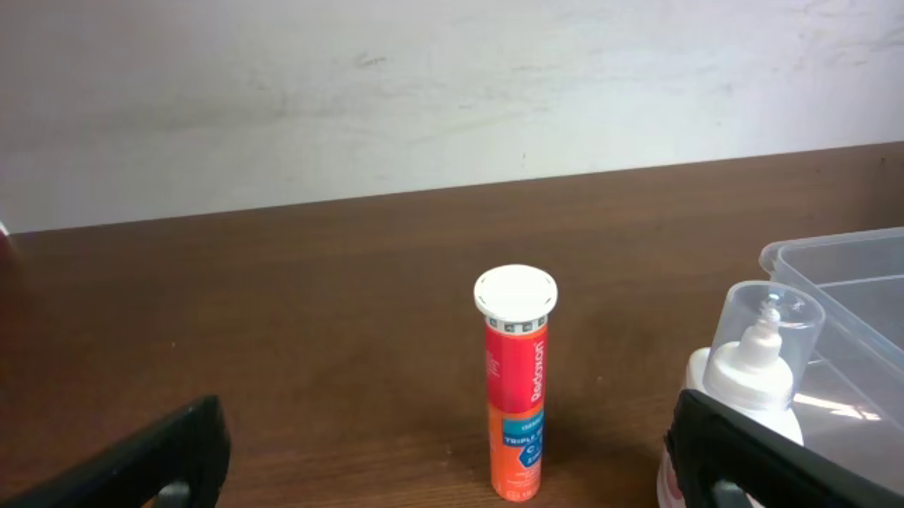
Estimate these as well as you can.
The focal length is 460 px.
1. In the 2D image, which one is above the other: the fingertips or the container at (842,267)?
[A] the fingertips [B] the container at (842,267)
B
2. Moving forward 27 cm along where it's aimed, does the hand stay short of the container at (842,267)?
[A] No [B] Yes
A
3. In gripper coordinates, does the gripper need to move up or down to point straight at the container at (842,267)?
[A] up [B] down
B
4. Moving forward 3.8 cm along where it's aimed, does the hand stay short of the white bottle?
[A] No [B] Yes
B
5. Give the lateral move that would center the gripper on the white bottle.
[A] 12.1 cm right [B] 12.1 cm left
A
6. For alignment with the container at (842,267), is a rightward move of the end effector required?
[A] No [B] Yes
B
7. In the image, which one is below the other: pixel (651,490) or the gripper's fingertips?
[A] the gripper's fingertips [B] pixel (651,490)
B
